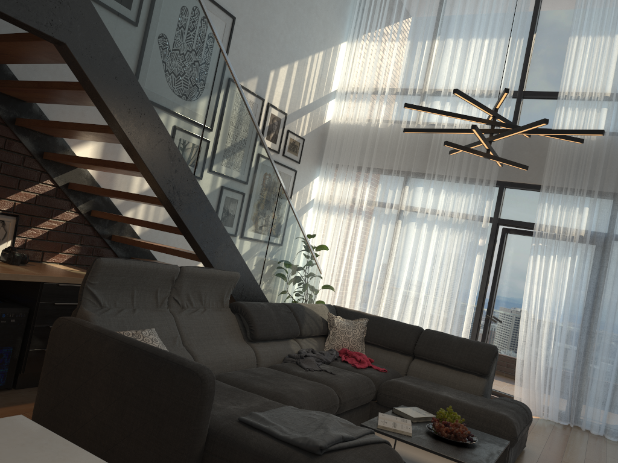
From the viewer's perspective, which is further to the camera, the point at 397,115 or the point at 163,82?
the point at 397,115

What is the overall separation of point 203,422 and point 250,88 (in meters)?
4.27

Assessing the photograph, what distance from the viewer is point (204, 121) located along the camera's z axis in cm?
366

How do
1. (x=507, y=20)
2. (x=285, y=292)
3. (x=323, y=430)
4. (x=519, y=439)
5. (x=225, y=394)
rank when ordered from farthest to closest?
(x=507, y=20) → (x=285, y=292) → (x=519, y=439) → (x=225, y=394) → (x=323, y=430)

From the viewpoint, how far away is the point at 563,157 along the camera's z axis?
579cm

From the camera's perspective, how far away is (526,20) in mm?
6241

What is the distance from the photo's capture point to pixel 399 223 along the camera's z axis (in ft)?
22.1

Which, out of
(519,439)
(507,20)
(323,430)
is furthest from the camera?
(507,20)

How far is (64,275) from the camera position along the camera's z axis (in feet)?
11.8

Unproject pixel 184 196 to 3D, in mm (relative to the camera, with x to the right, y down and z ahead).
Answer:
(-818, -229, 3528)

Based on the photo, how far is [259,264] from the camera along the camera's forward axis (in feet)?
14.6

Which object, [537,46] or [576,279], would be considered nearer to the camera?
[576,279]

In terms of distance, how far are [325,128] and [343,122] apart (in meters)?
0.29

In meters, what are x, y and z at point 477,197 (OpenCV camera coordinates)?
(1.95, -0.40, 6.21)

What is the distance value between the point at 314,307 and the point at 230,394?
6.87ft

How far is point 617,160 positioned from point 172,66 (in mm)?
4605

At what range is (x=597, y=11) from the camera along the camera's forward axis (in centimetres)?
584

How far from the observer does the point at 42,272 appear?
11.7 ft

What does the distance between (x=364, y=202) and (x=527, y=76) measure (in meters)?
2.46

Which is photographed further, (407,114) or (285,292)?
(407,114)

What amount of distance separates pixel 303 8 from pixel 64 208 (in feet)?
12.7

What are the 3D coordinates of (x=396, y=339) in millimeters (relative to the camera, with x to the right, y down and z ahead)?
(775, 957, 4753)

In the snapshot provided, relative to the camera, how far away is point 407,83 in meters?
6.90
